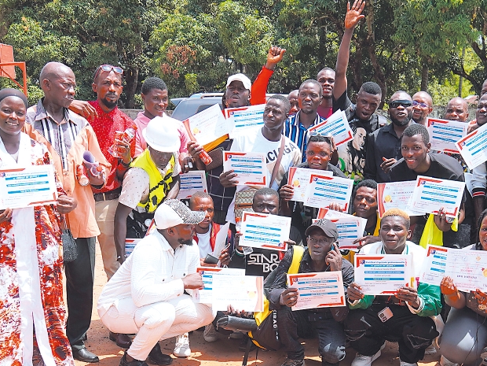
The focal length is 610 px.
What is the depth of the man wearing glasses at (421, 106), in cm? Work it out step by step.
Edge pixels: (423, 91), (423, 125)
True size ≈ 38.3 cm
Size in the image = 125 - 91 = 34 px
Distance from the camera = focal length · true size / size in the image = 610 · 38.3 / 34 = 687.1 cm
